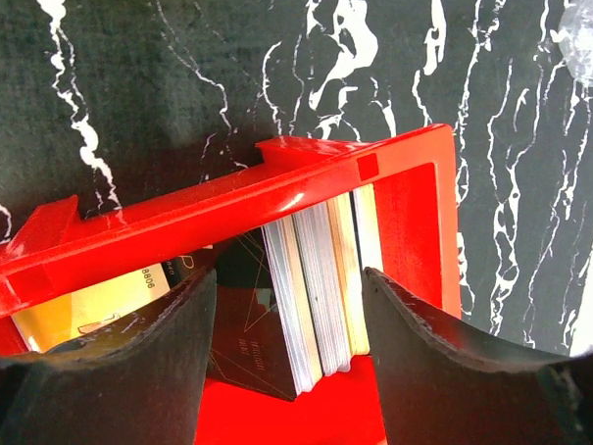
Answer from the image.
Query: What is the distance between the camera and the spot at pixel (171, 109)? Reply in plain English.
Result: The spot at pixel (171, 109) sits 6.2in from the camera.
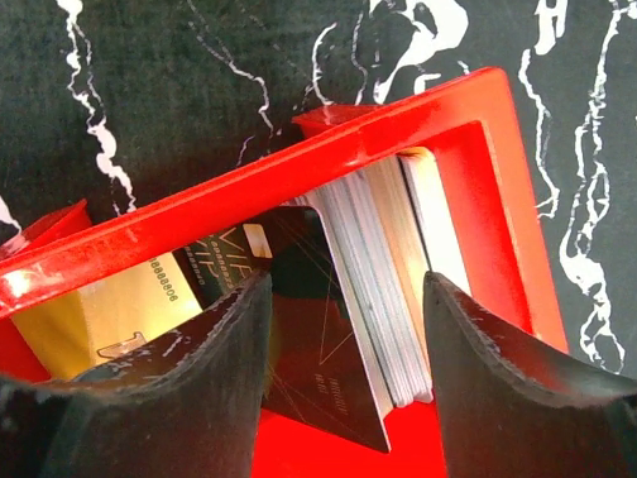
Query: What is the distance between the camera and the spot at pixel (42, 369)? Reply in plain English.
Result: The spot at pixel (42, 369) sits 6.7in from the camera.
